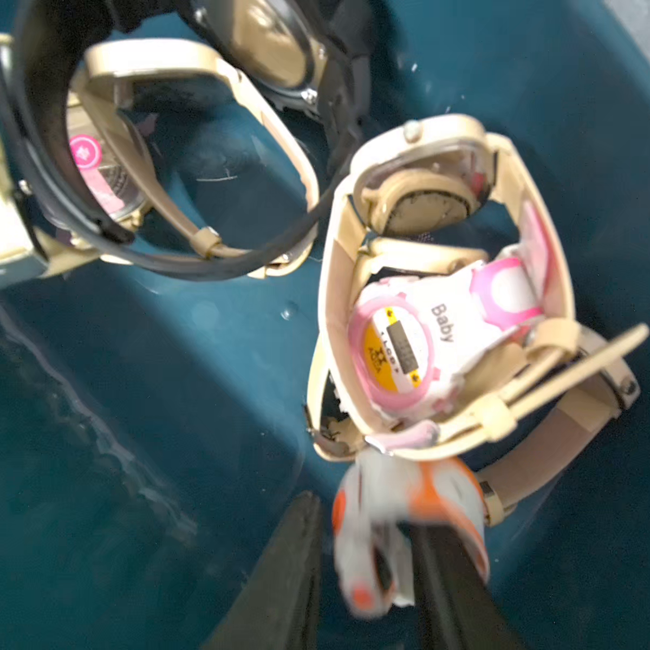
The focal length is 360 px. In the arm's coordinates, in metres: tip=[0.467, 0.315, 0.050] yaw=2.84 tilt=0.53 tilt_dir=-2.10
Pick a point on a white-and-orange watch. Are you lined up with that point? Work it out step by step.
White-and-orange watch: pixel (441, 489)
Going straight down, the gripper lands at: (353, 479)
Error right in the image ≈ 0.014 m
Error up in the image ≈ 0.016 m, ignoring height (the point only appears below the landing spot because of the viewpoint)
Image right, in the arm's axes = (cos(yaw), sin(yaw)) = (cos(2.84), sin(2.84)) = (-0.955, 0.297)
Image up, in the arm's axes = (-sin(yaw), cos(yaw)) = (-0.297, -0.955)
Move = error right × image right + error up × image up = 0.014 × (-0.955, 0.297) + 0.016 × (-0.297, -0.955) = (-0.018, -0.011) m
Target = tip + move = (0.467, 0.315) + (-0.018, -0.011) = (0.449, 0.304) m
Distance to move = √((-0.018)² + (-0.011)²) = 0.021 m
Lined up (within 0.02 m)? 0.021 ≥ 0.02, so no
